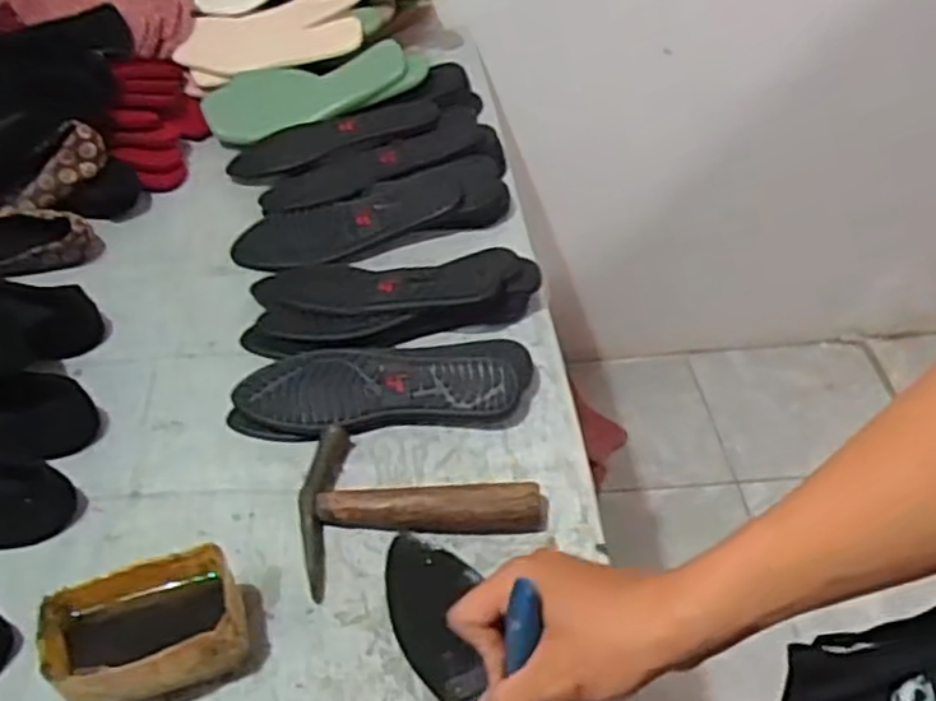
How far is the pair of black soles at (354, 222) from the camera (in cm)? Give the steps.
Endpoints: (232, 257), (507, 185)
True span ≈ 29.1 cm
Span in the image = √((507 − 232)² + (257 − 185)²) = 284 px
Focal length ≈ 860 px
Distance from the camera = focal length × true span / span in the image = 860 × 29.1 / 284 = 88.1 cm
